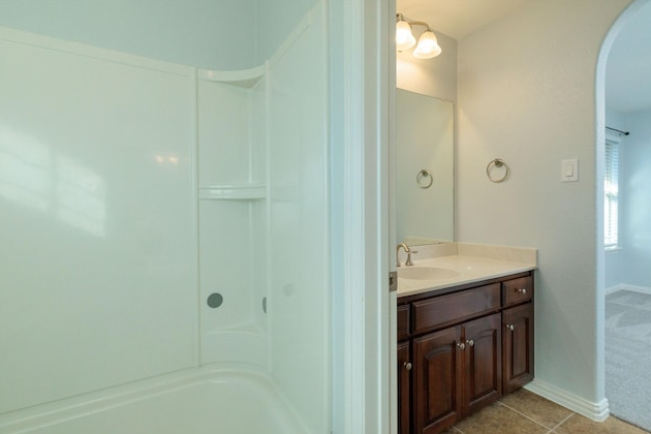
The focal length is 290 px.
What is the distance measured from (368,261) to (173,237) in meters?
1.16

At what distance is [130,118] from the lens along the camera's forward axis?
1.41 meters

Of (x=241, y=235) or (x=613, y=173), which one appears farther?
(x=613, y=173)

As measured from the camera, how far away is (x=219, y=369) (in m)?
1.56

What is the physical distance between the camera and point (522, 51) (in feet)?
6.06

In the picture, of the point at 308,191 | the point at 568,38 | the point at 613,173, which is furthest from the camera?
the point at 613,173

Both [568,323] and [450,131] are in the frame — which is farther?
[450,131]

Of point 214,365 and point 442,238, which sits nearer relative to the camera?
point 214,365

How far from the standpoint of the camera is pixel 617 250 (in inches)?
150

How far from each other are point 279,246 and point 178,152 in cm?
76

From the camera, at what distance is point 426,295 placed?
51.5 inches

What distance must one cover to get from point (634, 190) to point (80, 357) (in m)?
5.79

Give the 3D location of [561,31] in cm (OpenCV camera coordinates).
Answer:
(136, -107, 167)

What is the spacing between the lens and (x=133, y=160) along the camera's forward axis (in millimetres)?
1423

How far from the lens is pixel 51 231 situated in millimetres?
1279

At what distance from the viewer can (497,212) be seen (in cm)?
198

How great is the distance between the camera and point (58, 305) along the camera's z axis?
1297 millimetres

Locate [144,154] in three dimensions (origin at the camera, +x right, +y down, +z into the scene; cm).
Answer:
(-91, -31, 144)

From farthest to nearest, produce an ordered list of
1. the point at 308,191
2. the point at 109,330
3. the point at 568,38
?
the point at 568,38, the point at 109,330, the point at 308,191

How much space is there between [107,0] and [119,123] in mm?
578

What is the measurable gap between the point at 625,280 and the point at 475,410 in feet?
13.5

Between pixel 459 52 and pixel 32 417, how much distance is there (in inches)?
127

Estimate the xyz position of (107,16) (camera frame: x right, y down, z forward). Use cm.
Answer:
(-104, -96, 138)
